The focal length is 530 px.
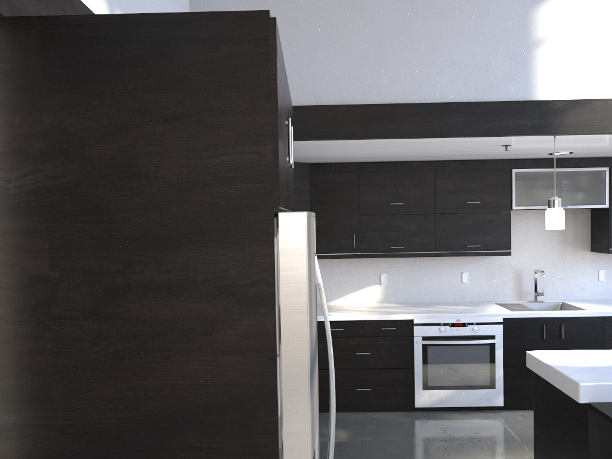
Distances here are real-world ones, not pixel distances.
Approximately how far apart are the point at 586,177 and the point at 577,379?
305cm

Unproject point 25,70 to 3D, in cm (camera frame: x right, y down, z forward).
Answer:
(-59, -35, 112)

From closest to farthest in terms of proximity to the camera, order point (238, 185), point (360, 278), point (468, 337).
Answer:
point (238, 185)
point (468, 337)
point (360, 278)

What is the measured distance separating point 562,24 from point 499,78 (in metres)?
0.46

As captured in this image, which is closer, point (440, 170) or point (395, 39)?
point (395, 39)

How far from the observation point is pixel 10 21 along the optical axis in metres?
1.11

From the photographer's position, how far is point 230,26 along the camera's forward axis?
43.6 inches

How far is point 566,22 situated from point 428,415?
129 inches

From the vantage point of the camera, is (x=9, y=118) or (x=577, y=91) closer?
(x=9, y=118)

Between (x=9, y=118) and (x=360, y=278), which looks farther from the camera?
(x=360, y=278)

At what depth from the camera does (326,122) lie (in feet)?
9.82

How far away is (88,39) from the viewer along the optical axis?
111 cm

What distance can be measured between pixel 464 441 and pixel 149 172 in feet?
12.5

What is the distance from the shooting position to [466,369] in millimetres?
4699

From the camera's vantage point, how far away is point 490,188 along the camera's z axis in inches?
197

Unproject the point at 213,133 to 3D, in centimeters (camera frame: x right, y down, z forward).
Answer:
(-19, -22, 112)

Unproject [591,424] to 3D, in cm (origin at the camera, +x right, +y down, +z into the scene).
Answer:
(133, 87, 248)

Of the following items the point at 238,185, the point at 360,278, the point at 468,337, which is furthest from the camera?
the point at 360,278

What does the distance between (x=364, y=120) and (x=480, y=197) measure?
242 centimetres

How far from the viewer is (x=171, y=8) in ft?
8.58

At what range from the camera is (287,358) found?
114cm

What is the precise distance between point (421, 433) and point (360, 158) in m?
2.37

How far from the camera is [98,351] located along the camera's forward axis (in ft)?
3.72
